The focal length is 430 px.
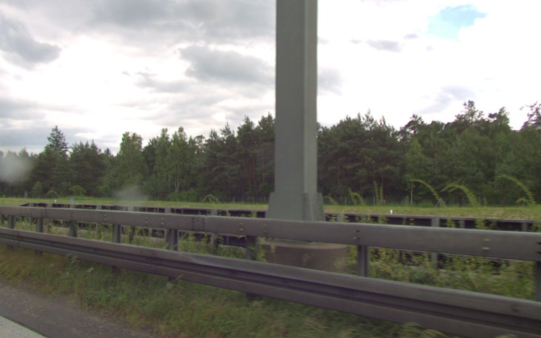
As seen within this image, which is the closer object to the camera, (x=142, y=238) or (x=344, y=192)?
(x=142, y=238)

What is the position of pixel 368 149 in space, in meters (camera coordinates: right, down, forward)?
(11.74, -2.24, 52.78)

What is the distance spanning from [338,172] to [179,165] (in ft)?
107

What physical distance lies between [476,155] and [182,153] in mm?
47170

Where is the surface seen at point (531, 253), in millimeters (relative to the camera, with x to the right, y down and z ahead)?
(1720, 544, 2949)

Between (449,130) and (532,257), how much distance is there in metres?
63.0

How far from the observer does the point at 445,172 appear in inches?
1870

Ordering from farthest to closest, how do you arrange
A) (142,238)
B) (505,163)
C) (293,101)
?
(505,163) > (142,238) > (293,101)

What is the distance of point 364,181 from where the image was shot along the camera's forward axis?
50.7 metres

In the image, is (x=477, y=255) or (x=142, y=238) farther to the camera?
(x=142, y=238)

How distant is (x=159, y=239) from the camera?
9.16 meters

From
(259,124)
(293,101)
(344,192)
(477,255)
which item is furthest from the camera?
(259,124)

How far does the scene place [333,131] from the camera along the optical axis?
55.2 m

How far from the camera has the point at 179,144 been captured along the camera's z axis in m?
77.5

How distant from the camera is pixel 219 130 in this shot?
226 ft

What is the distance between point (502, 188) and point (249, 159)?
3369cm

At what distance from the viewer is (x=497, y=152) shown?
52043 mm

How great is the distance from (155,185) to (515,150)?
55.1 m

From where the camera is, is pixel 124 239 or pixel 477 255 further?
pixel 124 239

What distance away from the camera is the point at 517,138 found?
54990 mm

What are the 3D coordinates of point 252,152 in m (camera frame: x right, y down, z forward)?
(-2.83, -2.51, 65.35)

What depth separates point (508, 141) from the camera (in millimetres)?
51518

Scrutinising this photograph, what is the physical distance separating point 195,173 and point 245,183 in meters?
13.2
